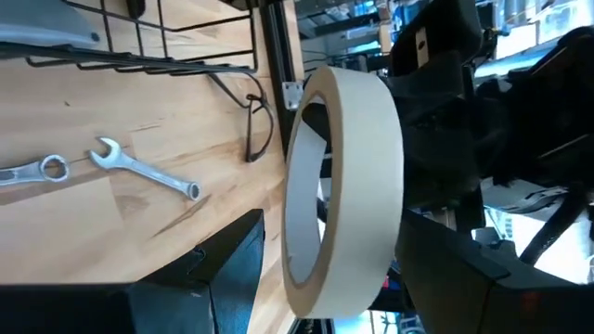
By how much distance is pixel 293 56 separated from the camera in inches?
25.25

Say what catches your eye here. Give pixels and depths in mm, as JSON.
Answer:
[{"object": "roll", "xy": [348, 167], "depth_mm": 82}]

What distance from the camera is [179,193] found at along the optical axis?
12.89 inches

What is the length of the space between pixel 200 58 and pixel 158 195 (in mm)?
177

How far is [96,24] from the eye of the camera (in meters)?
0.25

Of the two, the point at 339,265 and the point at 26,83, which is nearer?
the point at 339,265

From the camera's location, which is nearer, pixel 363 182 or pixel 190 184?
pixel 363 182

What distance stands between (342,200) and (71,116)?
24.4 cm

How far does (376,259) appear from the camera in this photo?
0.08m

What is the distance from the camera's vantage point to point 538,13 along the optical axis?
373.7 cm

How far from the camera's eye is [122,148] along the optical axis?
0.881 feet

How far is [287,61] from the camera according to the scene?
1.928 feet

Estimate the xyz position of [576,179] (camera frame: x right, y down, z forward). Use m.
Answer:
(0.122, 0.004, 0.131)

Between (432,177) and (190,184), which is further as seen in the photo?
(190,184)

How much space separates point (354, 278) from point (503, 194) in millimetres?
125

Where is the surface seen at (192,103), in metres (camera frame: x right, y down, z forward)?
(-0.126, -0.079, 0.355)

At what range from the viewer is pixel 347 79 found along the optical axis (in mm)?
99

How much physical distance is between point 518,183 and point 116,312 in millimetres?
181
